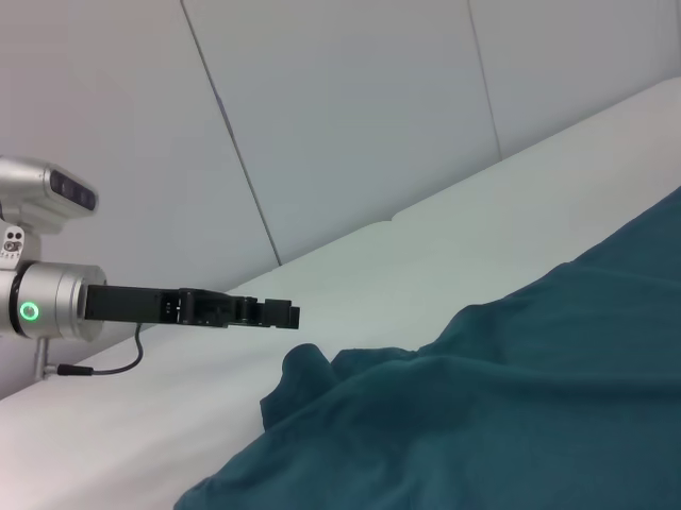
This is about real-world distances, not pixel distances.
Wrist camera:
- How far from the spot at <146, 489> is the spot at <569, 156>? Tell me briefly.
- Looks like 26.7 in.
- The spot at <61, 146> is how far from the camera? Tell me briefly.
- Roughly 28.9 in.
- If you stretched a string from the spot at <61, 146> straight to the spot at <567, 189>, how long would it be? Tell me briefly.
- About 23.3 in.
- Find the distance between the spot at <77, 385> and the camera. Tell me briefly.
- Approximately 28.2 in.
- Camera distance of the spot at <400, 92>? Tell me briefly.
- Maybe 35.3 in.
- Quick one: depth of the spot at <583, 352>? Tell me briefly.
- Depth: 18.6 in.
